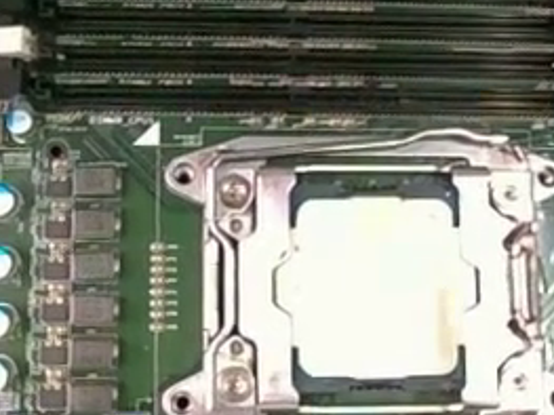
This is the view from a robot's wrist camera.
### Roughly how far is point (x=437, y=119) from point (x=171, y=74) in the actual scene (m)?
~0.070 m

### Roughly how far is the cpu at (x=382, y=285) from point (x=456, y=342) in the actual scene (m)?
~0.023 m

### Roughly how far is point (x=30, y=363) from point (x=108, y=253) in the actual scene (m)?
~0.033 m

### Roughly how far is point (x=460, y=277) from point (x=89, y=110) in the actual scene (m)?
~0.102 m

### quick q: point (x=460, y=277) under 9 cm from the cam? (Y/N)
N.

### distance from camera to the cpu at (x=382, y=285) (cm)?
It's roughly 20.7 cm from the lens.

